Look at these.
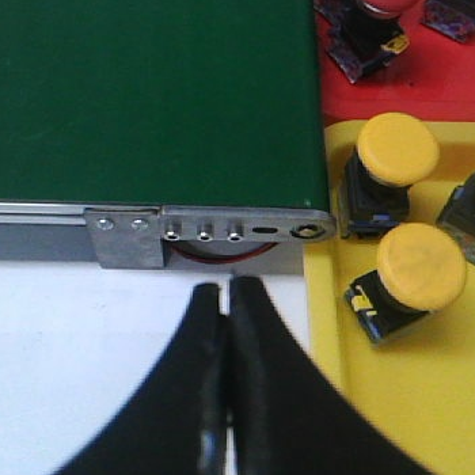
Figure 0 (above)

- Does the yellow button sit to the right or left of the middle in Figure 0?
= right
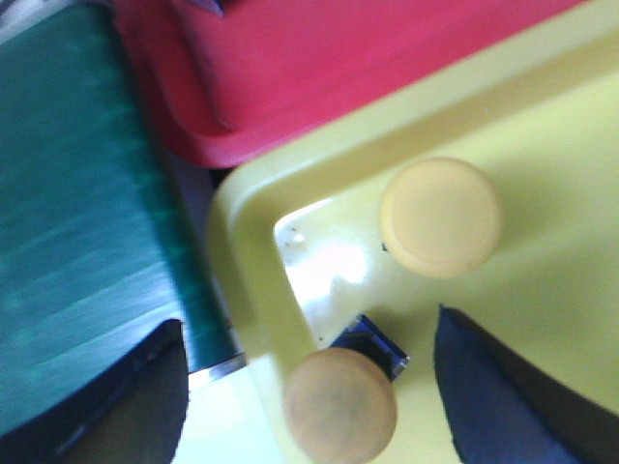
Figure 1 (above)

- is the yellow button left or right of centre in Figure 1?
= right
